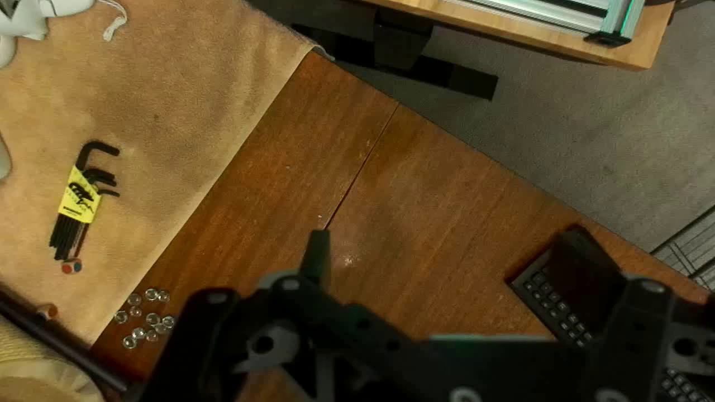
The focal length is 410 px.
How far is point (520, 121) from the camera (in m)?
1.331
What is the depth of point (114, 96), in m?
0.588
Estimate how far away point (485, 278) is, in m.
0.625
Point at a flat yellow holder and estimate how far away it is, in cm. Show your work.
Position in the image: (79, 204)
Edge pixels: (73, 219), (87, 180)
Apparent size = sqrt((87 - 73)**2 + (219 - 180)**2) = 41 px
Actual size ~ 6.1 cm
Depth = focal length * actual size / apparent size = 410 * 6.1 / 41 = 61.0 cm
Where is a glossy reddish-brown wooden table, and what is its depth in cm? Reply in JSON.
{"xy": [436, 224], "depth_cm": 61.2}
